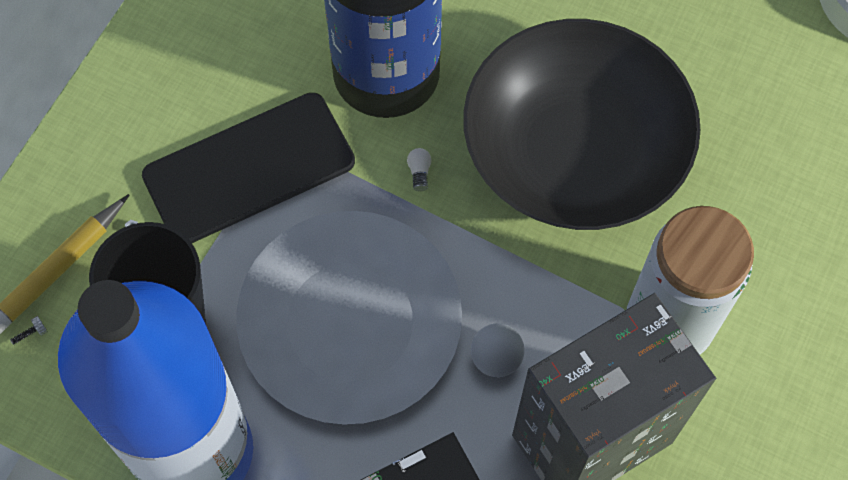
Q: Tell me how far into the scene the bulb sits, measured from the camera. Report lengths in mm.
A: 1099 mm
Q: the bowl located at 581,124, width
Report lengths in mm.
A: 182 mm
